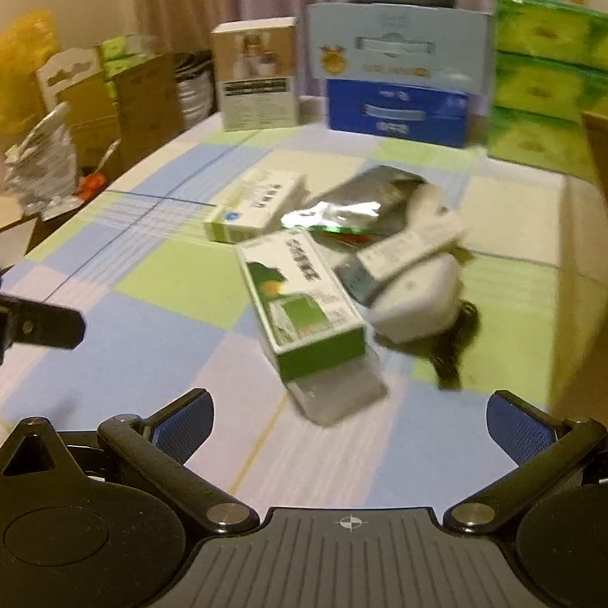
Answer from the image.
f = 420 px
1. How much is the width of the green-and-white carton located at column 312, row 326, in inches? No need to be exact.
It measures about 2 inches.
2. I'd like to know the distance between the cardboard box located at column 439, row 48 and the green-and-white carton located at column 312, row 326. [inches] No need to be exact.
That's roughly 19 inches.
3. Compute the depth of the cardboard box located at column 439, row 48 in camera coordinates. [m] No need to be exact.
About 0.51 meters.
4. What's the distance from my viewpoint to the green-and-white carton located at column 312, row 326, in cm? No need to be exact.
Around 24 centimeters.
